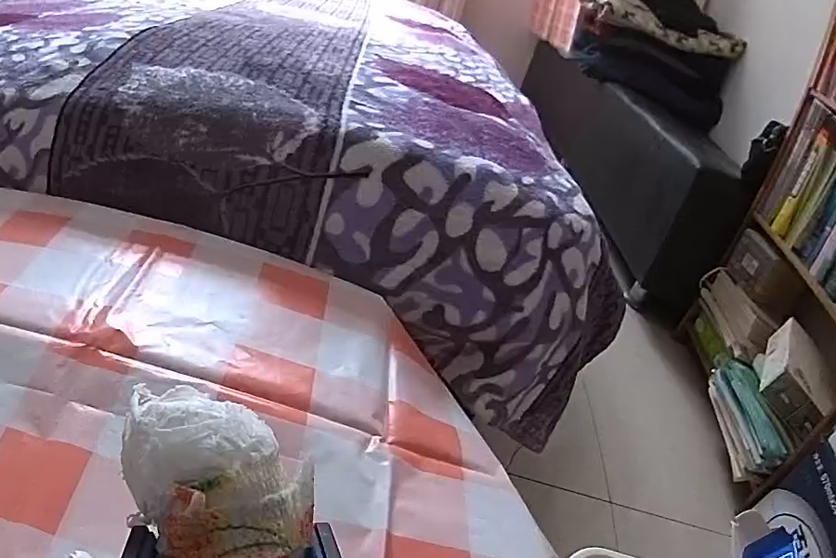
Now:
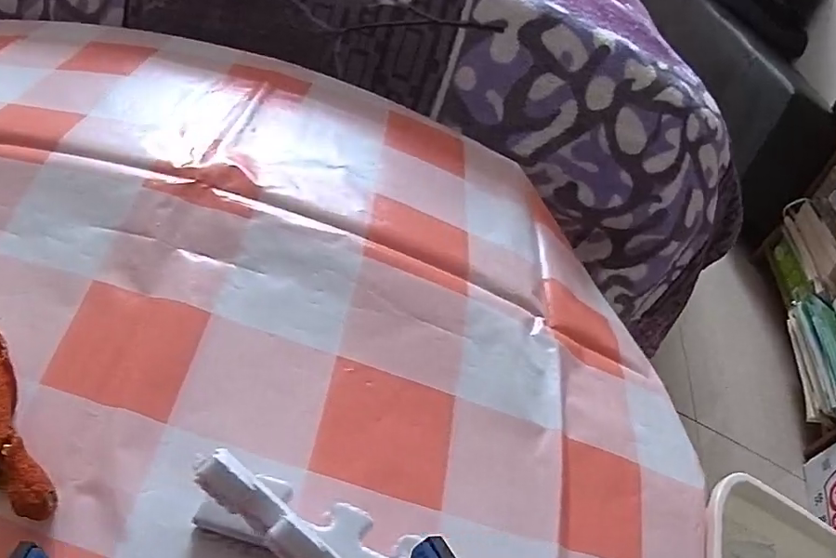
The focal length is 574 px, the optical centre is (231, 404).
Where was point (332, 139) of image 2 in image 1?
[206, 296]
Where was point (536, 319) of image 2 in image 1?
[373, 438]
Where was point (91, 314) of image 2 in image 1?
[3, 453]
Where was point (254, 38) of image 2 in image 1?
[154, 203]
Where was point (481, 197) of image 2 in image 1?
[337, 335]
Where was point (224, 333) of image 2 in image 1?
[101, 467]
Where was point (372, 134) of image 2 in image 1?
[243, 287]
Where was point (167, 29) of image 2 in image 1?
[82, 195]
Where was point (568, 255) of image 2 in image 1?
[426, 374]
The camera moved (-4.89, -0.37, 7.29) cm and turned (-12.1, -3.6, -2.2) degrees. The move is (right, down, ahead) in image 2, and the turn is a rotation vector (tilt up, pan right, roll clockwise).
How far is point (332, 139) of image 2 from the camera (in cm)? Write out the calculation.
In image 1: (206, 296)
Lens distortion: too large to triangulate
Estimated depth ≈ 31.2 cm
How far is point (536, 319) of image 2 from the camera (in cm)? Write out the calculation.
In image 1: (373, 438)
Lens distortion: too large to triangulate
Estimated depth ≈ 26.7 cm
